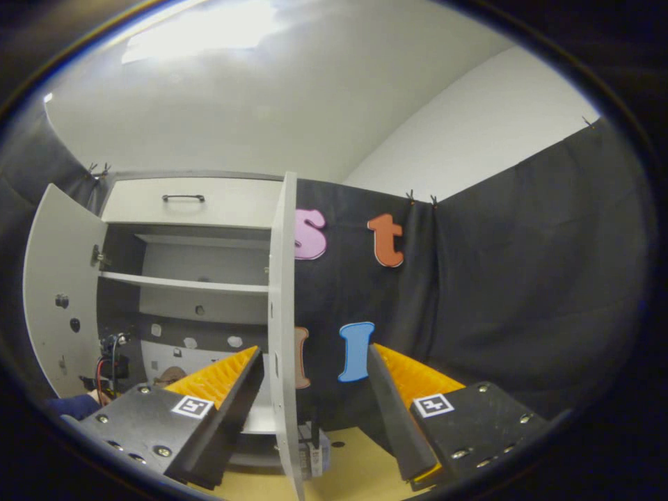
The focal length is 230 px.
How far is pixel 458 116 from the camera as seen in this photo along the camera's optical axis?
46.56 inches

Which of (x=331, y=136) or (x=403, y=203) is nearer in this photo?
(x=403, y=203)

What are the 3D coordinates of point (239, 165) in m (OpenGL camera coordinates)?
(-0.991, 1.034, -2.072)

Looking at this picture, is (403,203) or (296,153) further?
(296,153)

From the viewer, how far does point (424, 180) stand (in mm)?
1398

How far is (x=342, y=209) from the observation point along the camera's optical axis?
3.009 ft

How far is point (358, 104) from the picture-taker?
151.6 centimetres

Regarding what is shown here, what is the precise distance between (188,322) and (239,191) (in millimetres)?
505

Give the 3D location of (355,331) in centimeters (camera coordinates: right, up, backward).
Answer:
(8.1, -33.0, -75.6)

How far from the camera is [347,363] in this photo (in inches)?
28.41

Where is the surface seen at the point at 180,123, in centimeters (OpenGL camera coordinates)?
(-126.4, 125.0, -126.4)

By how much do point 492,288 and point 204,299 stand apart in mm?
1052

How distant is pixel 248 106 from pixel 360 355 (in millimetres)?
2015

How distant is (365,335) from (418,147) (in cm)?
160.3

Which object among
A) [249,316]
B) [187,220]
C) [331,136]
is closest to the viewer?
[187,220]

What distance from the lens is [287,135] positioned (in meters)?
1.794

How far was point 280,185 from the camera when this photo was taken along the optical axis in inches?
21.36

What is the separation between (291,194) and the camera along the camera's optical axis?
0.265m

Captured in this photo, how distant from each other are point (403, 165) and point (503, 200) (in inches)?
41.14

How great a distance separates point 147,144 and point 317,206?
1.960 meters

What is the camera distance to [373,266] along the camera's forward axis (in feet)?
2.825

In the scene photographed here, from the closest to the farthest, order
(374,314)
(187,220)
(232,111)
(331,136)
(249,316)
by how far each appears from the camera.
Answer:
(187,220) < (249,316) < (374,314) < (232,111) < (331,136)

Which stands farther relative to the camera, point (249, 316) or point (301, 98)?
point (301, 98)
